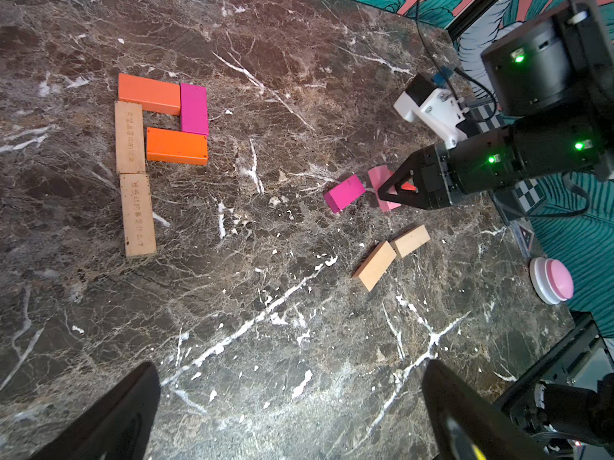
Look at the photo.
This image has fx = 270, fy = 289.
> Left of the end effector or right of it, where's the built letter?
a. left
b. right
a. left
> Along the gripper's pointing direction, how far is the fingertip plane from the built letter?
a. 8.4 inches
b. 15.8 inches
a. 8.4 inches
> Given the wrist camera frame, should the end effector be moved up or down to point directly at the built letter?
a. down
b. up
b. up
